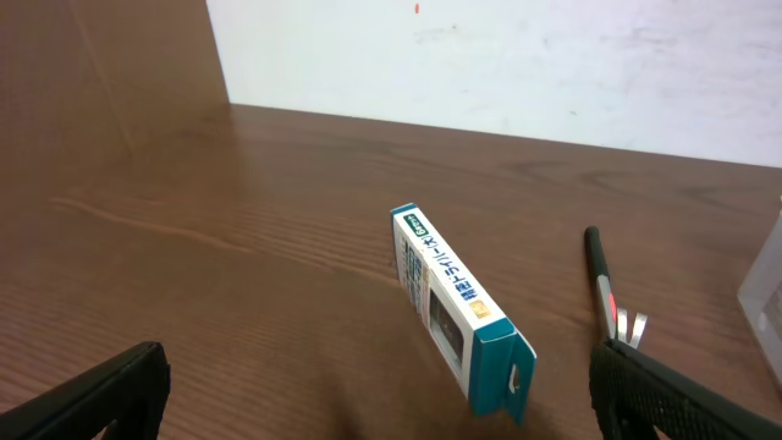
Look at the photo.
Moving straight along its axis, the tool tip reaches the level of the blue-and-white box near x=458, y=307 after 11 cm.
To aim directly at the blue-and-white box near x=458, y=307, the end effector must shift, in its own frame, down.
